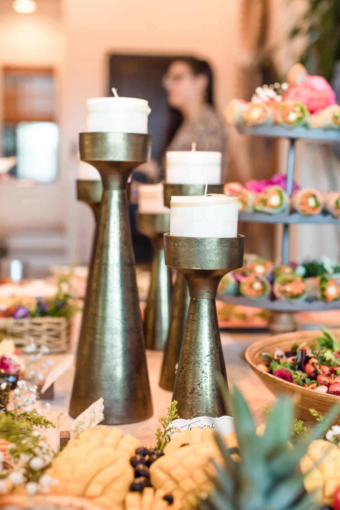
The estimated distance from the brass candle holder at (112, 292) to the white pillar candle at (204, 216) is 184 millimeters.
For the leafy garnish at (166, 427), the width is 22 millimeters.
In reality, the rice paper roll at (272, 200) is 44 millimeters wide.
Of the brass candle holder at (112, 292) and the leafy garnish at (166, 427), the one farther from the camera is the brass candle holder.
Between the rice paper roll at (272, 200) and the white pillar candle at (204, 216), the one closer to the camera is the white pillar candle.
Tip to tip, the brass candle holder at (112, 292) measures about 348 millimeters.
